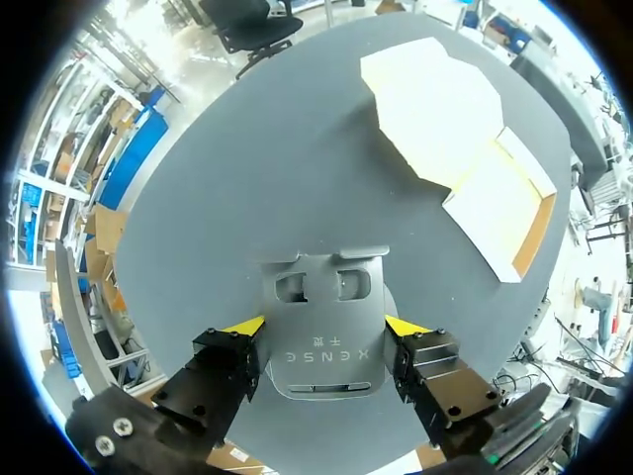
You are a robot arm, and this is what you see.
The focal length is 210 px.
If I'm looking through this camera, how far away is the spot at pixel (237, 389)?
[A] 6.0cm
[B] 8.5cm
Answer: A
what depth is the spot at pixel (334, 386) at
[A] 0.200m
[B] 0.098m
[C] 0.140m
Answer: B
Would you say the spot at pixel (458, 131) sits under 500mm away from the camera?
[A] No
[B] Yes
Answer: B
